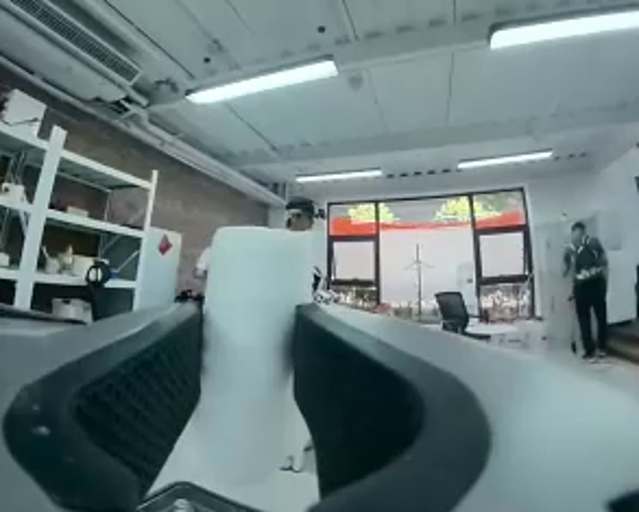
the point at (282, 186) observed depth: 5.92 metres
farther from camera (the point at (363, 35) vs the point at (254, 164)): the point at (254, 164)
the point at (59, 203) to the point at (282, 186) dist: 4.06 metres
